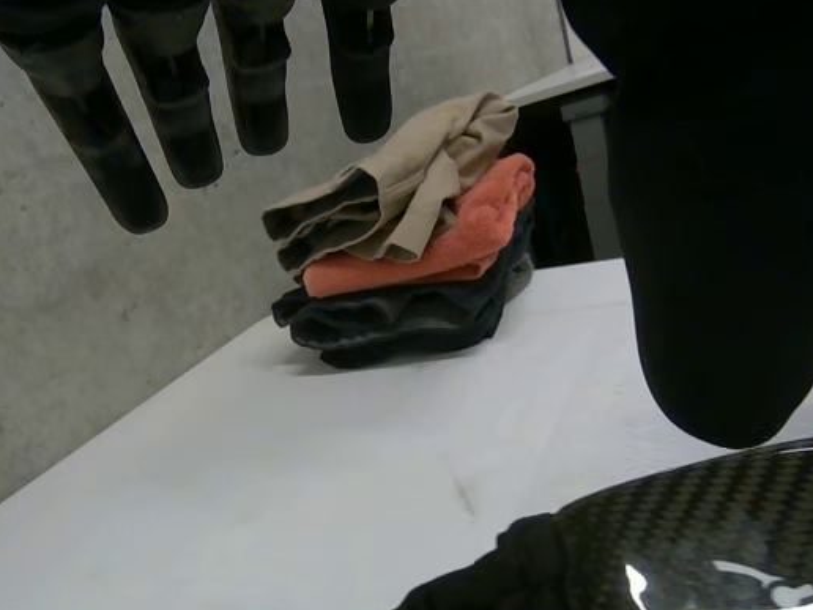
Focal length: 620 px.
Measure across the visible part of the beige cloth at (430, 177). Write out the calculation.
True size ≈ 27.1 cm
Opposite edges: (286, 269), (514, 125)
Size in the image = √((514 - 286)² + (269 - 125)²) = 270 px
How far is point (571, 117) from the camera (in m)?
1.612
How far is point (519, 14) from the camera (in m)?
1.991
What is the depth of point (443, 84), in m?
1.520
